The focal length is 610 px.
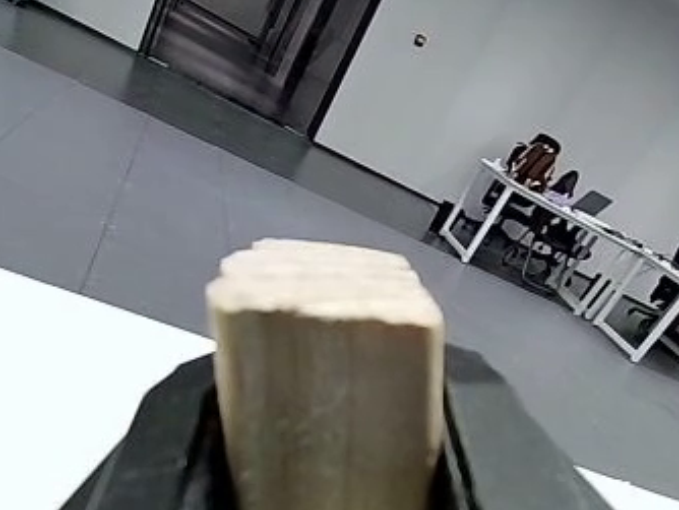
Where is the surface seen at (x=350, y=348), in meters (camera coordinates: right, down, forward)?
(0.001, 0.010, 0.062)

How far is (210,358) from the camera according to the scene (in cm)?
8.0

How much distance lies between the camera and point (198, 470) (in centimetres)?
6.3

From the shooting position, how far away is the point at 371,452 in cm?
6.4

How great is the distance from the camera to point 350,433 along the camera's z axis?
0.063 m

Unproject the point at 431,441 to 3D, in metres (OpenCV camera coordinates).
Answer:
(0.010, 0.020, 0.064)

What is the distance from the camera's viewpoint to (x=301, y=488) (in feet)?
0.212

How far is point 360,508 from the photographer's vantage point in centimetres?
6.5

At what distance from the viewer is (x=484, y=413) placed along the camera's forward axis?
0.225ft

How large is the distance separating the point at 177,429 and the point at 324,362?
19 mm

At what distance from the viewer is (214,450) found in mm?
67

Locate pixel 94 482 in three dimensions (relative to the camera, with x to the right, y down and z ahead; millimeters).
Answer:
(-25, 23, 62)

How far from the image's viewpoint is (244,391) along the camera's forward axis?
6.3 cm
